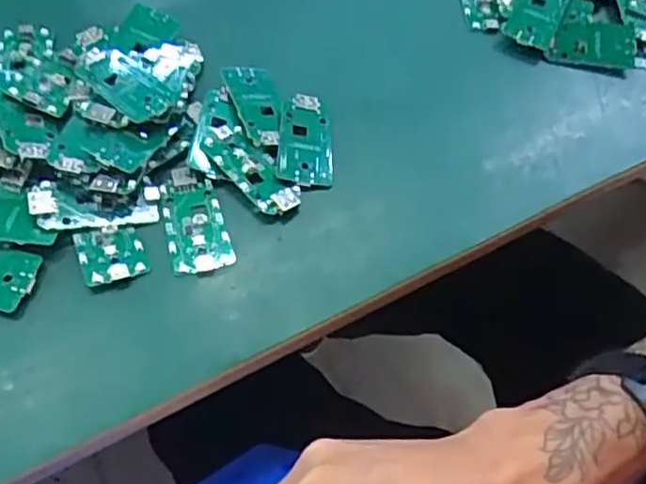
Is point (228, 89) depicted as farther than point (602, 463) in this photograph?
Yes

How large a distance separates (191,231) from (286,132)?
8.3 cm

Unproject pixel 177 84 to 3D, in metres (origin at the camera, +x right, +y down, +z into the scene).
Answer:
(-0.084, -0.091, 0.390)

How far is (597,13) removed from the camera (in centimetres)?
47.3

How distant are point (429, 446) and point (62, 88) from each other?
0.906 ft

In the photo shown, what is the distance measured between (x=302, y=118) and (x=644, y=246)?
3.286 feet

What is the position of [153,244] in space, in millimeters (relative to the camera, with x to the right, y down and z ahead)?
(-89, 1, 355)

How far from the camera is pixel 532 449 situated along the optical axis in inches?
11.14

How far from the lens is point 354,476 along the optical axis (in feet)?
0.88

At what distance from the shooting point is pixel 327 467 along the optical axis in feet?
0.89

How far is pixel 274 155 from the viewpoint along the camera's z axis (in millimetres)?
388

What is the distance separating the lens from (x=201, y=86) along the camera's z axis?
1.341ft

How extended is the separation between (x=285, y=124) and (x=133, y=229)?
0.353 feet

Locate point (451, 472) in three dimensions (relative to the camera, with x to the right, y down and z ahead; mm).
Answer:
(52, 94, 279)

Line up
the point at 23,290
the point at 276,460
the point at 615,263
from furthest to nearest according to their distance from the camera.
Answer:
the point at 615,263 → the point at 276,460 → the point at 23,290

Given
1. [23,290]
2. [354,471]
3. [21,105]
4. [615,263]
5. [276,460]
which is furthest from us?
[615,263]

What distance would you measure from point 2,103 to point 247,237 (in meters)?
0.15

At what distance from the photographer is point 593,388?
12.00 inches

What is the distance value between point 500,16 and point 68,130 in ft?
0.98

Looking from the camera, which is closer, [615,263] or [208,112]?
[208,112]

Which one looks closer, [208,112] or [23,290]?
[23,290]

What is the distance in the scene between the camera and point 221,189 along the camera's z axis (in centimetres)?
37.4

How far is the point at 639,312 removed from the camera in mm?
632
